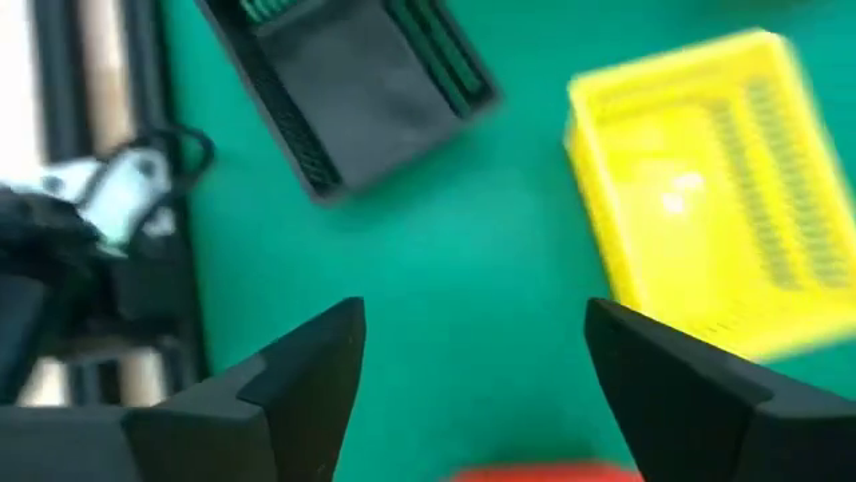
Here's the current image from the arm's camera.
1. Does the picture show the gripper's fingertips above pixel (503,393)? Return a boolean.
true
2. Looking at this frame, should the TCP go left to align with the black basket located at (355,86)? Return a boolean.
true
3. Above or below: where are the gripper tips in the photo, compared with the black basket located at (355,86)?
below
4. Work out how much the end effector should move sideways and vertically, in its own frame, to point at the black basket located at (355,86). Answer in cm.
left by 6.0 centimeters, then up by 5.6 centimeters
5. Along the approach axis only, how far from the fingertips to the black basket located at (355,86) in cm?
19.9 centimeters
